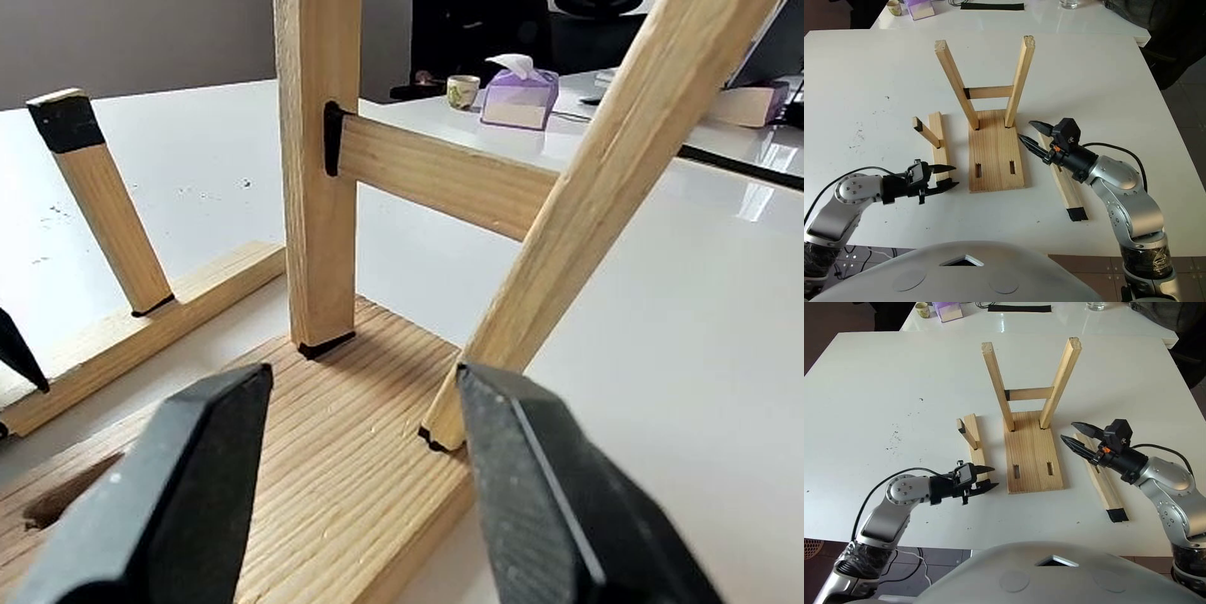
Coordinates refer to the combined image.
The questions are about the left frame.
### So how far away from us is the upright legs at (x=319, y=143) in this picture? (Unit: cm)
20.9 cm.

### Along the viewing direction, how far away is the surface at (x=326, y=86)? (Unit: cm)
20.3 cm.

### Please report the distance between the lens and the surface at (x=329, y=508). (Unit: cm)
16.1 cm.

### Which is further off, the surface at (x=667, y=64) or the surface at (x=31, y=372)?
The surface at (x=31, y=372).

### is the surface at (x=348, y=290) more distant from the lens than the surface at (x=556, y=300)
Yes.

